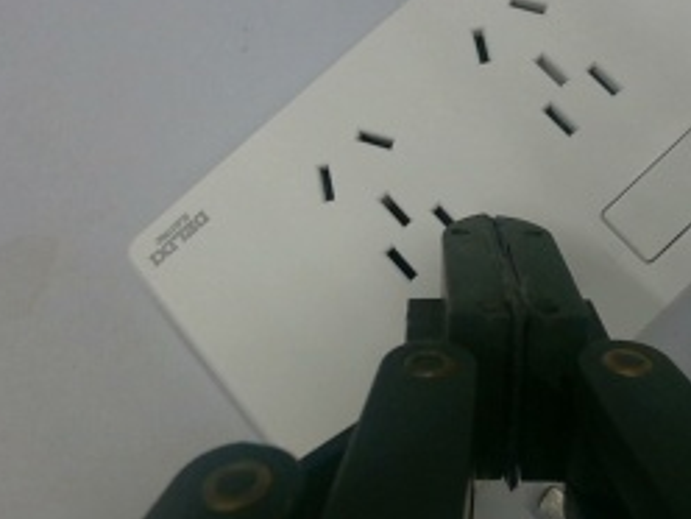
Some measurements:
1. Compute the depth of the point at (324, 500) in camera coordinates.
6.5 cm
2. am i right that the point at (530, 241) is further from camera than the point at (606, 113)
No
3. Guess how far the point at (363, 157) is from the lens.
12.9 cm
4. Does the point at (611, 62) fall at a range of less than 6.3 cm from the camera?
No
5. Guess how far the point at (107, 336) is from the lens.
16.4 cm
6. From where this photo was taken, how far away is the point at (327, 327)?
12.5 cm
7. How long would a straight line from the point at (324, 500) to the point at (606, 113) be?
9.5 cm
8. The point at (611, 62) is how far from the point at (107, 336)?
13.7 cm
